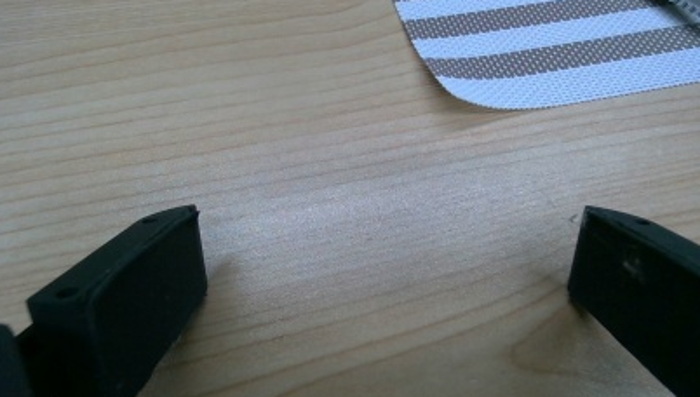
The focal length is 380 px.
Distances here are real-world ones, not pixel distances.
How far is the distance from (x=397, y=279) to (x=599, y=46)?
11.3 centimetres

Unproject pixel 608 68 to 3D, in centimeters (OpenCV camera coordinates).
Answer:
(8.9, -4.5, 13.0)

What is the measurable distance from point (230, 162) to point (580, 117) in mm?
112

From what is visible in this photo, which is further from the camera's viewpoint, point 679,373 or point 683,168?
point 683,168

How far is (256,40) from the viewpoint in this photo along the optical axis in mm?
136

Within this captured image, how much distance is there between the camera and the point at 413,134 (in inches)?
4.67

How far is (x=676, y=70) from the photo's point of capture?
12.9cm

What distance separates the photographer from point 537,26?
13.8 cm

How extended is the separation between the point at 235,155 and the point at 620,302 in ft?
0.336

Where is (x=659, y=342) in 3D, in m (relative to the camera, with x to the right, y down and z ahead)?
(0.054, 0.025, 0.065)

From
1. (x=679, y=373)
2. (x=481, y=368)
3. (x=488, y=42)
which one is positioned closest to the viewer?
(x=679, y=373)

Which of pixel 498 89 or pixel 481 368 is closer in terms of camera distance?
pixel 481 368

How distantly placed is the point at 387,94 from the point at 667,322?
0.093 m

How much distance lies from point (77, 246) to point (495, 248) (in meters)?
0.114

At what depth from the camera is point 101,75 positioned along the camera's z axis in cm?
12.9

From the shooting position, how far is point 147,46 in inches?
5.31

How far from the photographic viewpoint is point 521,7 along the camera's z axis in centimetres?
14.3

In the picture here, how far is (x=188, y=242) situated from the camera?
0.078m

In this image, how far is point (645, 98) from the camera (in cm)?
12.5

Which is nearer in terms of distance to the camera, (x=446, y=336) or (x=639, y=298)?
(x=639, y=298)

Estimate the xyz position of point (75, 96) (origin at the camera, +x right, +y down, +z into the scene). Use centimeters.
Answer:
(-9.1, -3.4, 12.5)

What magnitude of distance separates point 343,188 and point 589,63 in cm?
9.8

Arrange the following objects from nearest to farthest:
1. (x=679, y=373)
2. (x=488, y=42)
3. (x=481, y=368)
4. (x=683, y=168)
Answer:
(x=679, y=373), (x=481, y=368), (x=683, y=168), (x=488, y=42)
